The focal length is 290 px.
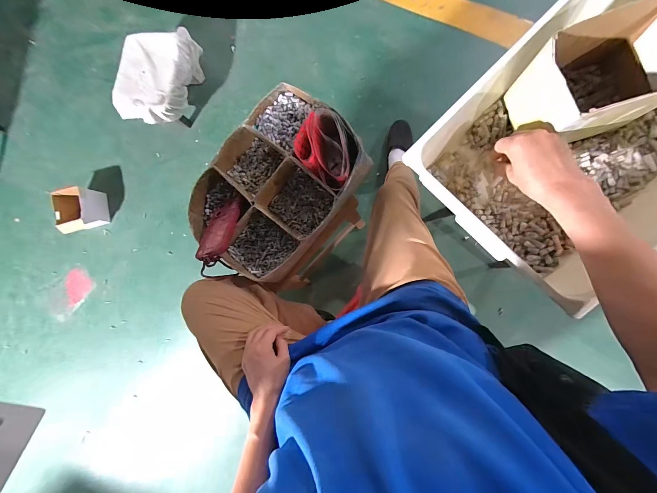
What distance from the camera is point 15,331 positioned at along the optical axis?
1.207m

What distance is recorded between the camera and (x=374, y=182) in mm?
1030

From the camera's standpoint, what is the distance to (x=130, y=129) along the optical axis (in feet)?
3.775

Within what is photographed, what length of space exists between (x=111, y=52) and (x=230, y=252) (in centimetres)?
124.1

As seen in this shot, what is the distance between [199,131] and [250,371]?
1.042 m

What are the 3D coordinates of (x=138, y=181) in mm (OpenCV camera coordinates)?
(-778, -265, 1173)

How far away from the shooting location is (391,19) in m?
1.057

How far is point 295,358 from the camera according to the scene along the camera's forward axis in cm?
47.6

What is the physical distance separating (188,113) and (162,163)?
0.756ft

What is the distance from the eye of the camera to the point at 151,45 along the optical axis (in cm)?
99.5

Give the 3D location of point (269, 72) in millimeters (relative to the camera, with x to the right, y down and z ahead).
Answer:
(-238, -699, 1148)

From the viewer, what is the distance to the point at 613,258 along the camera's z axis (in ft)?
0.901

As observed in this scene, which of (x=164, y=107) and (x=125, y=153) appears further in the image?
(x=125, y=153)

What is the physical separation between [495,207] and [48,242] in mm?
1674

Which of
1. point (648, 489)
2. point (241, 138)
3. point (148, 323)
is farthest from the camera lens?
point (148, 323)

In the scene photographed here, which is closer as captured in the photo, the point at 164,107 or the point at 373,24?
the point at 164,107

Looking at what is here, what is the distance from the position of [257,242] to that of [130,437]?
1441mm

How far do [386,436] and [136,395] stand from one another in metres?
1.381

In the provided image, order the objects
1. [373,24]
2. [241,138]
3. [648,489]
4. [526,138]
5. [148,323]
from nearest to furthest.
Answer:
[648,489], [526,138], [241,138], [373,24], [148,323]

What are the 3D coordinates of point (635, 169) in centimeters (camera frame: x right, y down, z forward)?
(44.7, -11.2, 41.6)

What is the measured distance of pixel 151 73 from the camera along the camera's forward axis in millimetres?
976

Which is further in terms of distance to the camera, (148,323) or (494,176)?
(148,323)

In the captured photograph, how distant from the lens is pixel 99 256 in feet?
3.892
